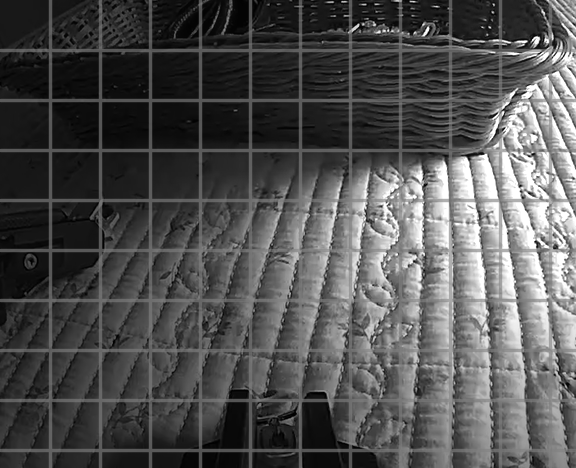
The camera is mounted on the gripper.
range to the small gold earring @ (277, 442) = 4.8 inches
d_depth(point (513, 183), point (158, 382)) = 2.3 inches
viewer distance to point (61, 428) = 5.2 inches
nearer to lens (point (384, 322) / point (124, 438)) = point (124, 438)
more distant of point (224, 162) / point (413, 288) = point (224, 162)
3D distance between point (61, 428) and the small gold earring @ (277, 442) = 2.7 inches
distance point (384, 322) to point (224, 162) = 4.6 inches
